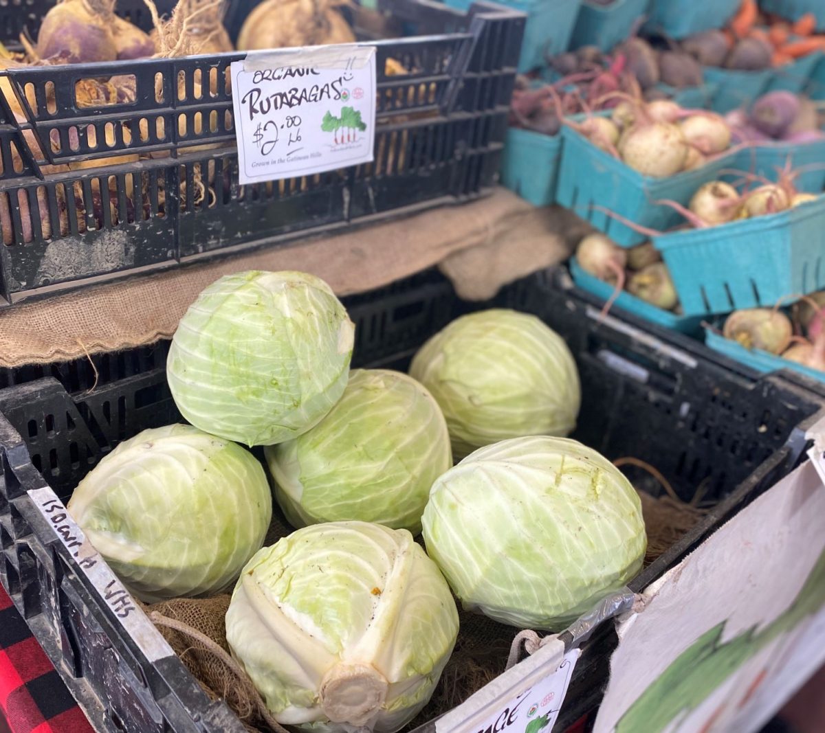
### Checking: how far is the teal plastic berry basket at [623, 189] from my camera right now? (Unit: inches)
45.1

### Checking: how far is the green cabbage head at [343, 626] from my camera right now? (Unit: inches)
30.3

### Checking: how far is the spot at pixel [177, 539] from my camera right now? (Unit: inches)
33.1

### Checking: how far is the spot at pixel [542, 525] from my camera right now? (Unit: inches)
32.4

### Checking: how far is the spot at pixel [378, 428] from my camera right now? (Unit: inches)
35.8

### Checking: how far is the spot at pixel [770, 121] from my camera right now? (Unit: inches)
54.5

